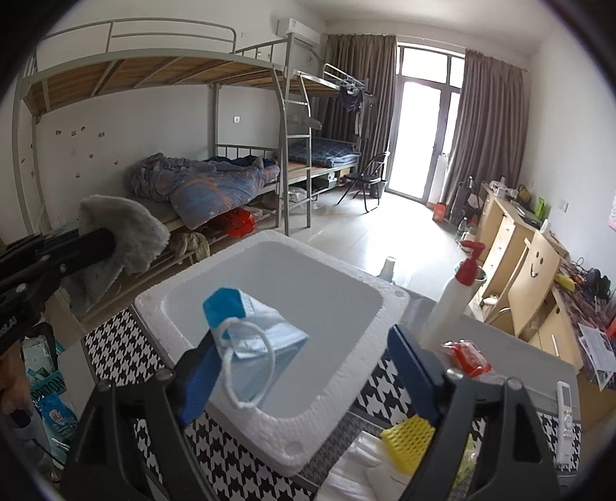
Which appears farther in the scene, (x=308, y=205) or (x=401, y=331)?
(x=308, y=205)

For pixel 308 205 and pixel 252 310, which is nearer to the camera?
pixel 252 310

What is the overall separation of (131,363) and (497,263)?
6.580 ft

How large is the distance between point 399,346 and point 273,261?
0.183 metres

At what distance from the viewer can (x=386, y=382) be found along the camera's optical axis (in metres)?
0.285

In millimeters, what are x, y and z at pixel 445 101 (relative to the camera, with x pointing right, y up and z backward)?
(2064, 2421, -2489)

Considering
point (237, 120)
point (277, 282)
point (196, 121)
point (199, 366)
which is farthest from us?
point (237, 120)

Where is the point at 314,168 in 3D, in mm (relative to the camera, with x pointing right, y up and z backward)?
(69, 1148, -2718)

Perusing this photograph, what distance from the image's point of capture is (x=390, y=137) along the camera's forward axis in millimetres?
3175

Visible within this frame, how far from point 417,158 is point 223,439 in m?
3.950

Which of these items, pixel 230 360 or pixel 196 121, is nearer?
pixel 230 360

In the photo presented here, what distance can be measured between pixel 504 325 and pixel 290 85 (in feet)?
8.567

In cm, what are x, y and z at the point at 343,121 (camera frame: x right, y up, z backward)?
(57.0, 229.2, -333.5)

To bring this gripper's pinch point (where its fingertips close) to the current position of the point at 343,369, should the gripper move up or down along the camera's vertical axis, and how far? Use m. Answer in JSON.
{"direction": "down", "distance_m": 0.029}

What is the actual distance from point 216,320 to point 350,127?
3952 mm

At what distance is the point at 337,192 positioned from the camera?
3.309 meters

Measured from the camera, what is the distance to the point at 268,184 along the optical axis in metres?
1.964

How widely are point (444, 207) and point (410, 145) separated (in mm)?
1186

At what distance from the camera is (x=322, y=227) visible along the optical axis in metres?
2.363

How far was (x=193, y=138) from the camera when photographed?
2.002 metres

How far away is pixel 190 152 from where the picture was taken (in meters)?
2.065

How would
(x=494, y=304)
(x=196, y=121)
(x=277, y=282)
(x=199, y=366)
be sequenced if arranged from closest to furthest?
(x=199, y=366) → (x=277, y=282) → (x=494, y=304) → (x=196, y=121)

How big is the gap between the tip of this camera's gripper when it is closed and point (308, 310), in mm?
124

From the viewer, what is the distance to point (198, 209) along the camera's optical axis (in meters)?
1.240

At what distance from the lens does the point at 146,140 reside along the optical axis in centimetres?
155.4

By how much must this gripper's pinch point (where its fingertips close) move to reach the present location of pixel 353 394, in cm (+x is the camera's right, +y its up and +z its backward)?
(2.5, -4.0, 0.9)

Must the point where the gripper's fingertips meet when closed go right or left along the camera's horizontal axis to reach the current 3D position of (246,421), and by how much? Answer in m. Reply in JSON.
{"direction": "left", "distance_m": 0.034}
